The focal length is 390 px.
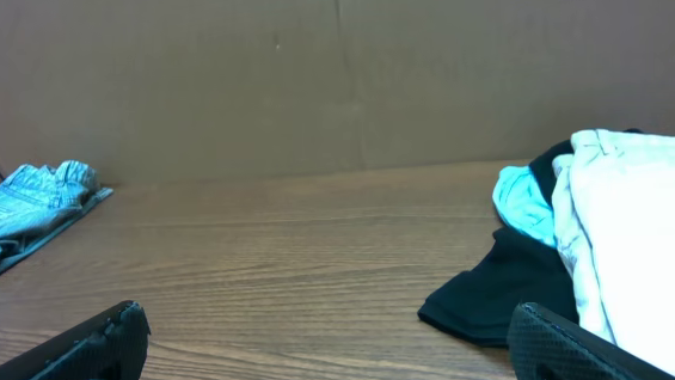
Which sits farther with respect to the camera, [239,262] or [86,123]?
[86,123]

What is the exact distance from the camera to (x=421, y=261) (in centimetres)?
41.2

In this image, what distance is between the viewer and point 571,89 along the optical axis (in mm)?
528

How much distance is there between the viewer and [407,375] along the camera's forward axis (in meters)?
0.294

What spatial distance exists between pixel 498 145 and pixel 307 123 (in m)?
0.297

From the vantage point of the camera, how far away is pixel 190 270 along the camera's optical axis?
46.9 cm

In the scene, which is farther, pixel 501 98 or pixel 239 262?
pixel 501 98

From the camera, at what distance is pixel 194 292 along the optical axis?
0.429 m

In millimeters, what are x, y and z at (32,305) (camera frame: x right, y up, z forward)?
(-368, -139, 458)

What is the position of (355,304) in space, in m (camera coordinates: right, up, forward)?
(0.017, -0.108, 0.372)

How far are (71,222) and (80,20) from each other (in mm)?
339

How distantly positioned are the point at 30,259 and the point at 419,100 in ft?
2.057

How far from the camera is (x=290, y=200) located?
23.46 inches

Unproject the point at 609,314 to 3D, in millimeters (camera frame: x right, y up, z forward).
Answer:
(180, -82, 261)

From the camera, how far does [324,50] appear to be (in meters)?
0.562

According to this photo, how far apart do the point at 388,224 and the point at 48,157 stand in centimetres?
74.5

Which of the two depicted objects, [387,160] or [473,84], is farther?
[387,160]

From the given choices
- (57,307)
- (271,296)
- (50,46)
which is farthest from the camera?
(50,46)

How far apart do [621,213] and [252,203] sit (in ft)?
1.519

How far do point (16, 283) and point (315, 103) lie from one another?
489mm

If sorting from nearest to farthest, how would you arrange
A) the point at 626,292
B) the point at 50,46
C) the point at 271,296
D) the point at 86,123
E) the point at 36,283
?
the point at 626,292 < the point at 271,296 < the point at 36,283 < the point at 50,46 < the point at 86,123

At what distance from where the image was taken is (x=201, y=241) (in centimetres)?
52.8

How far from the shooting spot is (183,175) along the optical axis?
73.8 cm
